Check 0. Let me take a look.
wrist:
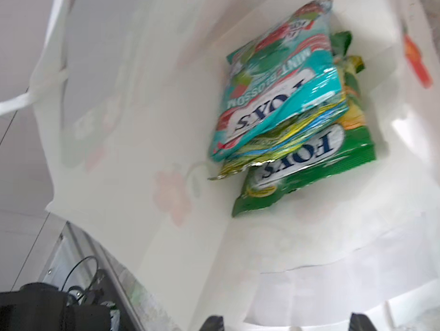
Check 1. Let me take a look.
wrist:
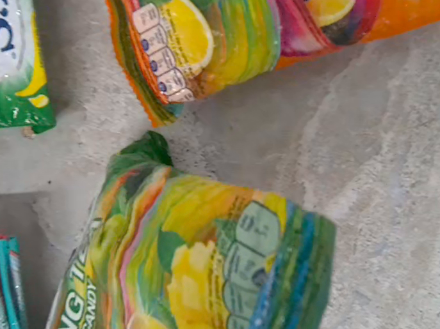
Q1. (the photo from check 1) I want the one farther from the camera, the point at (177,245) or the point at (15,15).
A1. the point at (15,15)

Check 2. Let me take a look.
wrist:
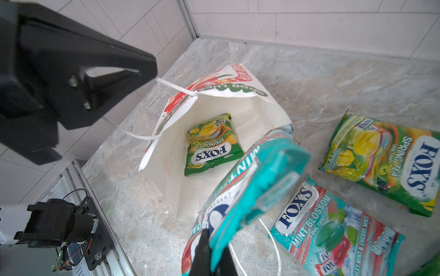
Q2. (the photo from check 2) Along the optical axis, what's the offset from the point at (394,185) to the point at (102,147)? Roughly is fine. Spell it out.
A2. thirty-five centimetres

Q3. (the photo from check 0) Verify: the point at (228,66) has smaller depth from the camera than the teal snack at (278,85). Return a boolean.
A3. false

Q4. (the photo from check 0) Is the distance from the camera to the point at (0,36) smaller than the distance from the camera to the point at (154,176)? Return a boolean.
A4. false

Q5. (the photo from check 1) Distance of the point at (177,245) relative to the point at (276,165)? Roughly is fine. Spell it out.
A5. nine centimetres

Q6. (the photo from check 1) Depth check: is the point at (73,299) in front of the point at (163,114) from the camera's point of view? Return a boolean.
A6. true

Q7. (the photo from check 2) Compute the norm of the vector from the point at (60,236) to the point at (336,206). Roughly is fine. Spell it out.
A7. fifty-four centimetres

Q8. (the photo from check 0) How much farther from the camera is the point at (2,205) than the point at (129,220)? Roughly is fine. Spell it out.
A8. forty-nine centimetres

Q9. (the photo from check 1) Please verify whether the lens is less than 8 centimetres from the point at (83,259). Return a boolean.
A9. false

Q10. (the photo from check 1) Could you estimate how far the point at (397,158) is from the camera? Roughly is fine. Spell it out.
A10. nineteen centimetres

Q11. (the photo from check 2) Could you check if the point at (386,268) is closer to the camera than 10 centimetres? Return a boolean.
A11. false

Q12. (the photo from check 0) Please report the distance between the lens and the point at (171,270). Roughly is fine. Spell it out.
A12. twenty-two centimetres

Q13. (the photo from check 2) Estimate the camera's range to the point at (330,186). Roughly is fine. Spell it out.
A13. twenty-nine centimetres

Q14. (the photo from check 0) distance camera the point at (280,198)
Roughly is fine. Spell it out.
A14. twenty-six centimetres

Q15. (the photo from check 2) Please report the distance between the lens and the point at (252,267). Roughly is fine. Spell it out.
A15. twenty-eight centimetres

